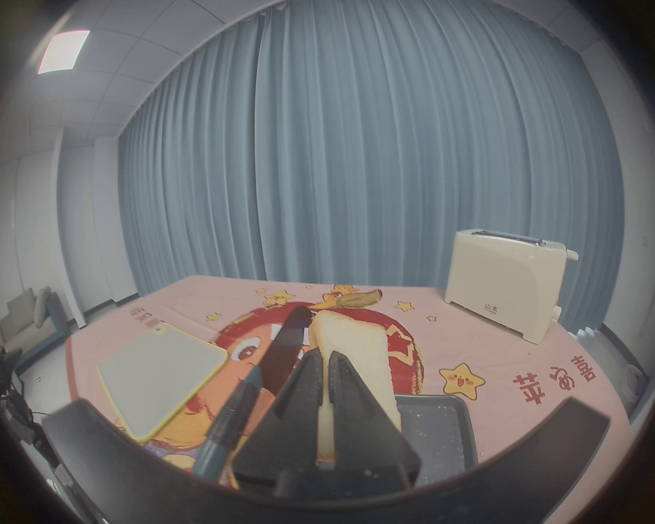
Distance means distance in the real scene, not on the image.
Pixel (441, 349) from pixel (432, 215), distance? Around 777 mm, point to point.
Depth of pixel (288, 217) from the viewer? It's about 998 mm away.
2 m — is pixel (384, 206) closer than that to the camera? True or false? true
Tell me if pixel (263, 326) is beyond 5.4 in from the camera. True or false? true
